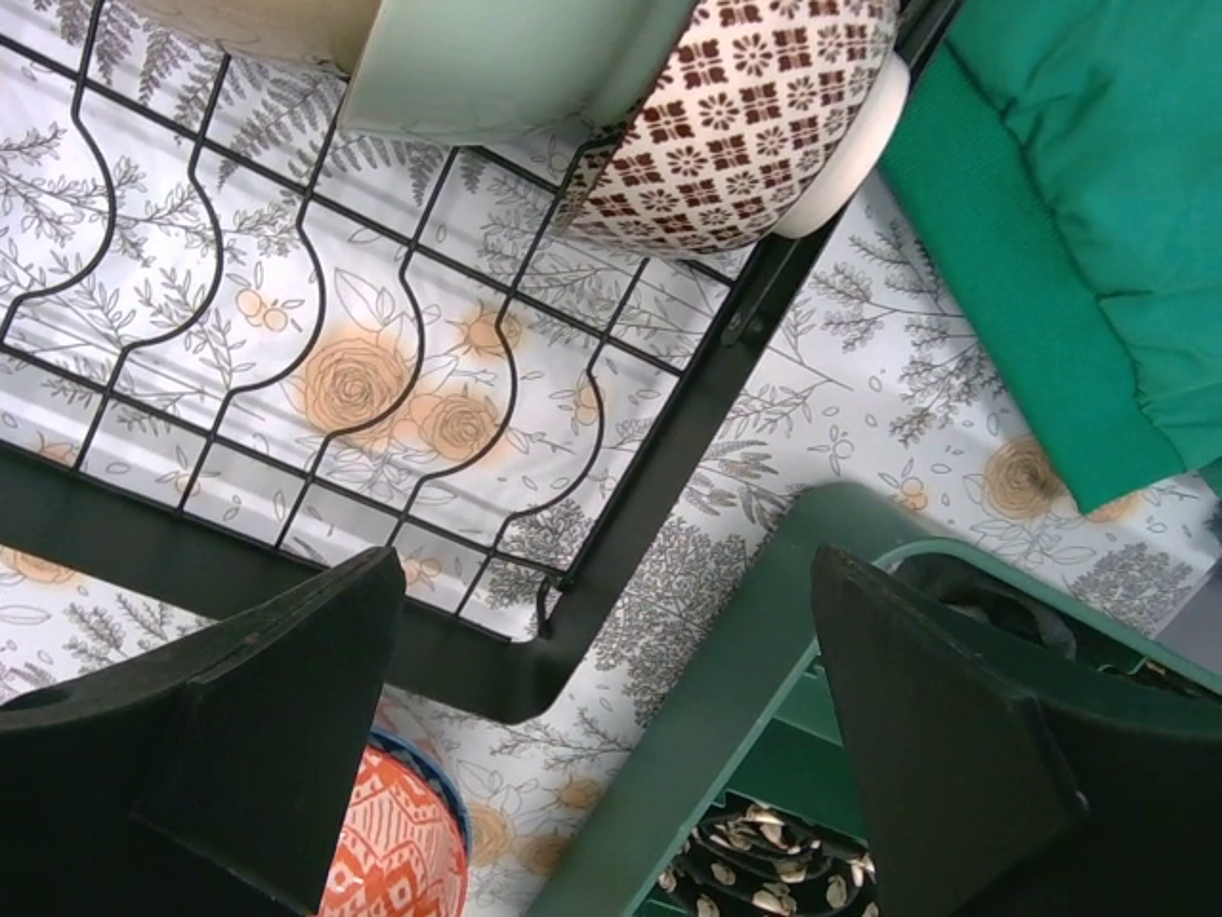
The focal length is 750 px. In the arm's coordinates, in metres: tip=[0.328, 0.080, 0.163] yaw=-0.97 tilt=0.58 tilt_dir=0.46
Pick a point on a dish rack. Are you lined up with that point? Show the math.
Dish rack: at (163, 549)
Spot straight below the gripper: (572, 402)
Error right in the picture ≈ -0.145 m
Error up in the picture ≈ -0.042 m
Picture right, in the arm's axes = (cos(yaw), sin(yaw)) = (cos(-0.97), sin(-0.97)) = (0.565, -0.825)
Picture up, in the arm's axes = (-sin(yaw), cos(yaw)) = (0.825, 0.565)
Move = error right × picture right + error up × picture up = -0.145 × (0.565, -0.825) + (-0.042) × (0.825, 0.565) = (-0.117, 0.096) m
Target = tip + move = (0.328, 0.080) + (-0.117, 0.096) = (0.211, 0.176) m
Distance to move = √((-0.117)² + 0.096²) = 0.151 m
Lined up (within 0.02 m)? 0.151 ≥ 0.02, so no
